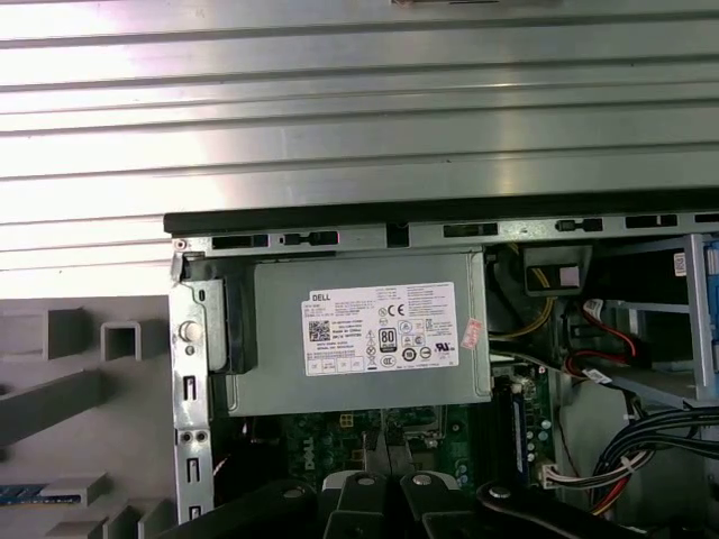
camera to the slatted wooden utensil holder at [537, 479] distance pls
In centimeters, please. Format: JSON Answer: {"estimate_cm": null}
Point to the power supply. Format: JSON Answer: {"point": [282, 383]}
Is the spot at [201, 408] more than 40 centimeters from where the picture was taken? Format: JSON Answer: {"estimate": false}
